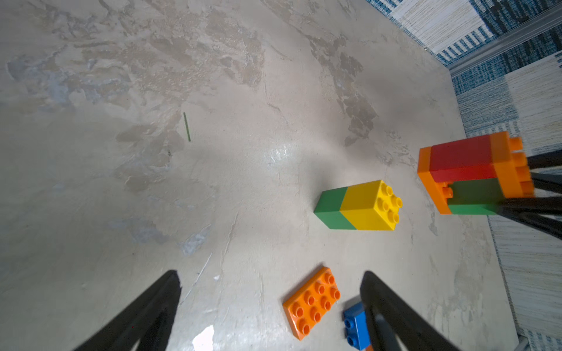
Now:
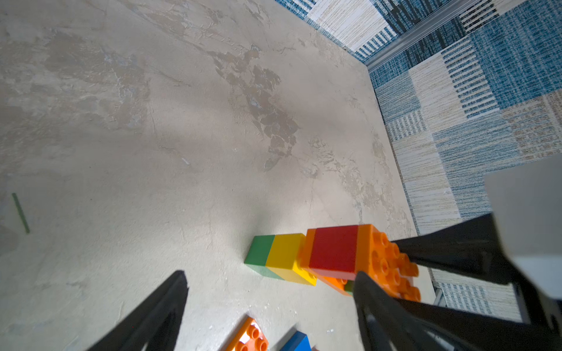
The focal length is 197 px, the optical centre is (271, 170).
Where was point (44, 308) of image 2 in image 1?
[194, 196]
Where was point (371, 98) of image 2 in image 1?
[452, 103]
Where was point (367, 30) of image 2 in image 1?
[456, 30]
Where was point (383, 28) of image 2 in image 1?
[476, 28]
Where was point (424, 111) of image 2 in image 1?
[523, 122]
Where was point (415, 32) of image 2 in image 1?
[519, 32]
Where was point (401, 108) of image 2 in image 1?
[489, 118]
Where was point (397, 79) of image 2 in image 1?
[487, 86]
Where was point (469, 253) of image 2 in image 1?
moved
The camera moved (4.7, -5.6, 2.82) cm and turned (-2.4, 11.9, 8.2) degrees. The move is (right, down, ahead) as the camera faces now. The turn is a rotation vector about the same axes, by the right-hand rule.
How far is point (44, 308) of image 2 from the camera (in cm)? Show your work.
Same point in image 1: (194, 196)
Lens distortion: small, but non-square pixels can throw off triangulation
Depth ≈ 12.2 cm
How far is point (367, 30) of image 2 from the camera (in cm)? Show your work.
Same point in image 1: (456, 30)
Lens distortion: small, but non-square pixels can throw off triangulation
Depth ≈ 57.2 cm
